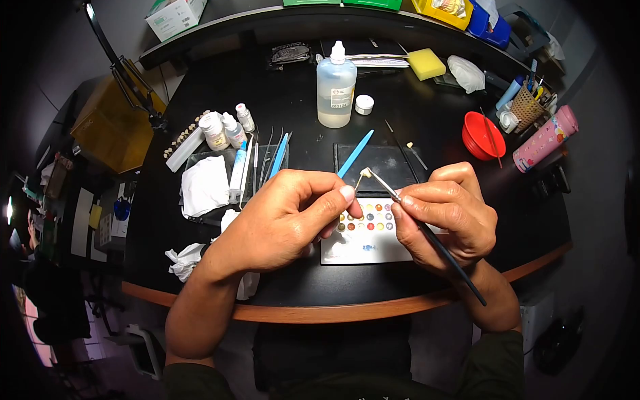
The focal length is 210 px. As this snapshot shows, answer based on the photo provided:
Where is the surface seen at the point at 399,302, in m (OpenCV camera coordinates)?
(0.110, 0.141, 0.247)

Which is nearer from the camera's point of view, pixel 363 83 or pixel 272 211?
pixel 272 211

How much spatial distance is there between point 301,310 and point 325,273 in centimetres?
6.0

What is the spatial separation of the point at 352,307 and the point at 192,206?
28.6 cm

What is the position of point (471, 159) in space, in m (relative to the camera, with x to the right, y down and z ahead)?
(0.304, -0.085, 0.332)

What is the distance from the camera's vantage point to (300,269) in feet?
0.864

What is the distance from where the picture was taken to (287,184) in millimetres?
164

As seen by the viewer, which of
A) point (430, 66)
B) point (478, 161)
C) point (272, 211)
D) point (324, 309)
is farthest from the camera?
point (430, 66)

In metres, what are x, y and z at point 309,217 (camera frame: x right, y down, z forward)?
(-0.008, 0.013, 0.155)

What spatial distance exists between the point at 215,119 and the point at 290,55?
0.246 meters

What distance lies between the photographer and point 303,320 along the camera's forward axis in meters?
0.243

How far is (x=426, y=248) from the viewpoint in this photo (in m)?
0.163

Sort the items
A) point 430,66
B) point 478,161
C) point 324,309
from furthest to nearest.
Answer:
point 430,66 → point 478,161 → point 324,309

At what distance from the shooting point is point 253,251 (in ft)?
0.486

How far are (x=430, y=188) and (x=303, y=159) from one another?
220mm

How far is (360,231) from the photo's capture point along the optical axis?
0.280 metres

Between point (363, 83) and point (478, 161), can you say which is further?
point (363, 83)

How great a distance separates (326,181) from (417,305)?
0.219 metres

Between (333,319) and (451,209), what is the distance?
0.205 m

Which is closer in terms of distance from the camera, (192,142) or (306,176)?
(306,176)

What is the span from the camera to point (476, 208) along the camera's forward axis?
0.136 meters

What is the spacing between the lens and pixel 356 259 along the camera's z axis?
0.266m

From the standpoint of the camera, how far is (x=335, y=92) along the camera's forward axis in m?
0.276
